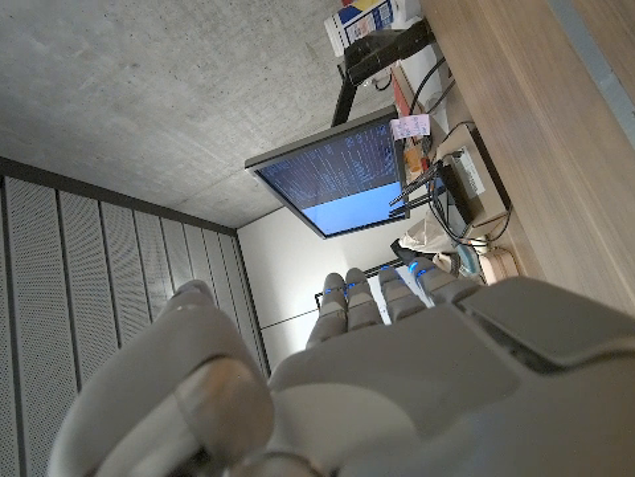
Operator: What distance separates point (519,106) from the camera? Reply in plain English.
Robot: The camera sees point (519,106) at a depth of 36.4 cm.
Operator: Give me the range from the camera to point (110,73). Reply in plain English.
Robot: Point (110,73) is at a depth of 104.5 cm.
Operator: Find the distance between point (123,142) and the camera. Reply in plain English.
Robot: Point (123,142) appears at a camera distance of 133.8 cm.
